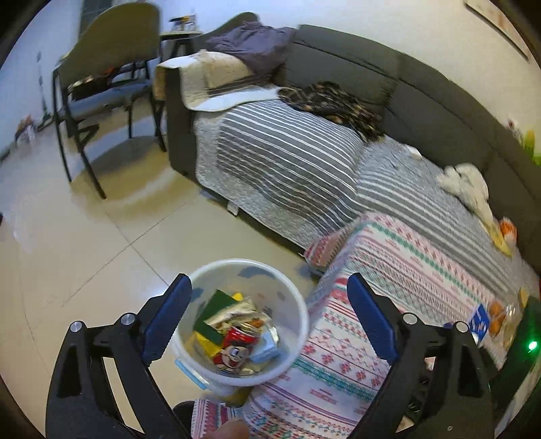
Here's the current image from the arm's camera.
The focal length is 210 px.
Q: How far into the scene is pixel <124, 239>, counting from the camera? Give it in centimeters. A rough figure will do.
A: 62
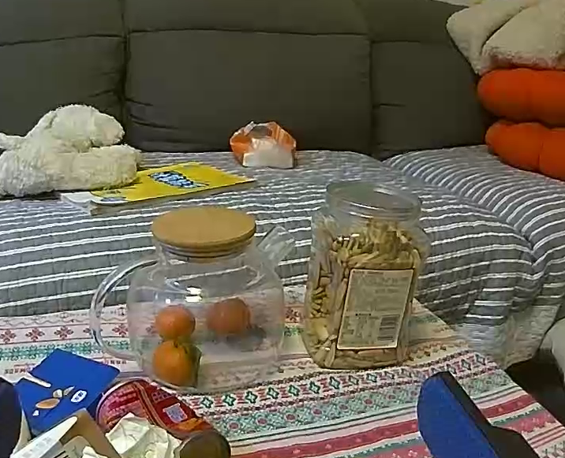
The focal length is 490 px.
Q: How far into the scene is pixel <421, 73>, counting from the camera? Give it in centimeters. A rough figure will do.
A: 115
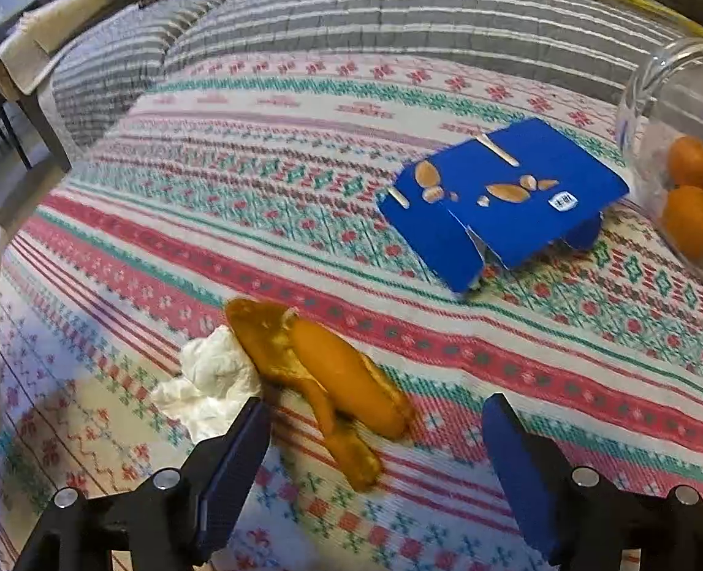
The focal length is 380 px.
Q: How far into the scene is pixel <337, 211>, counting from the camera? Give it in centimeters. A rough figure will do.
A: 18
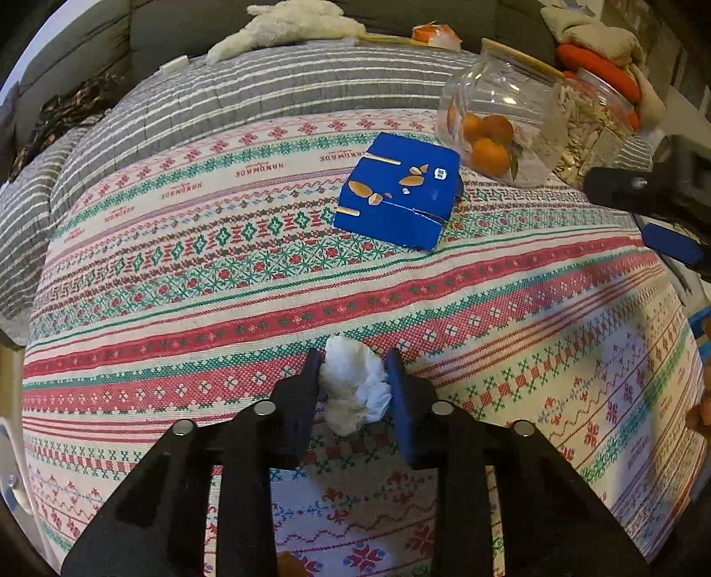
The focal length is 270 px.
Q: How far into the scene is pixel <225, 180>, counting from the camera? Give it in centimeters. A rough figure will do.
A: 19
